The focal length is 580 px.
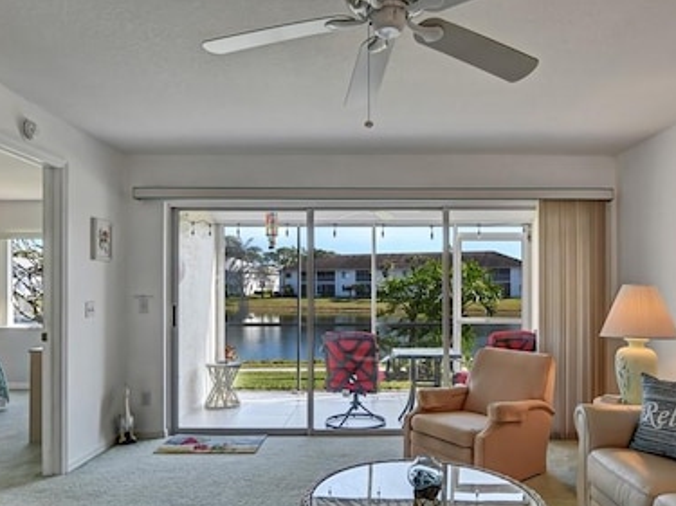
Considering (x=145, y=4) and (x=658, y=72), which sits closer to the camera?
(x=145, y=4)

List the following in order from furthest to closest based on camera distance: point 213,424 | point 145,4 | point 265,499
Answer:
point 213,424 > point 265,499 > point 145,4

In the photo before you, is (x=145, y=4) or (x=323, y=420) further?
(x=323, y=420)

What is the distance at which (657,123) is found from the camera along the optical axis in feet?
12.8

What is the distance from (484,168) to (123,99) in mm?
2846

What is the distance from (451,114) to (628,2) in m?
1.60

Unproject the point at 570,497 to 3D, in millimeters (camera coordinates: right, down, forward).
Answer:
(1413, 1486, 3433)

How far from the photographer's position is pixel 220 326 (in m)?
5.52

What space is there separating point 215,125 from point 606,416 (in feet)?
10.1

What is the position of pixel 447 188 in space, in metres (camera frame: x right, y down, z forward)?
(0.94, -0.55, 4.91)

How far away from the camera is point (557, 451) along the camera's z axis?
14.6 ft

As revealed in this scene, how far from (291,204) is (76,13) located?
2.81m

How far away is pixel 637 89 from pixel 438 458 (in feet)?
8.32

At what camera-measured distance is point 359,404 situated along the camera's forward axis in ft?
17.3

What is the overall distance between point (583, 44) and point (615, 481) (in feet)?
6.62

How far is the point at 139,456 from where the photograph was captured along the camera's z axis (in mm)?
4455

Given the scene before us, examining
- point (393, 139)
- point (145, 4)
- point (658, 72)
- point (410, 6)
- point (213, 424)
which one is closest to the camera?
point (410, 6)

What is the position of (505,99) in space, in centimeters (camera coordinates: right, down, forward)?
(101, -92, 348)

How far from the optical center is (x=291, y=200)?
16.5ft

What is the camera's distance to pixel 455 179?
4920 millimetres

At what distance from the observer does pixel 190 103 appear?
365 cm

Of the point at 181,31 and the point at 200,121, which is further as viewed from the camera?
the point at 200,121

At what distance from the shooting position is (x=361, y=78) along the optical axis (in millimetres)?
2291
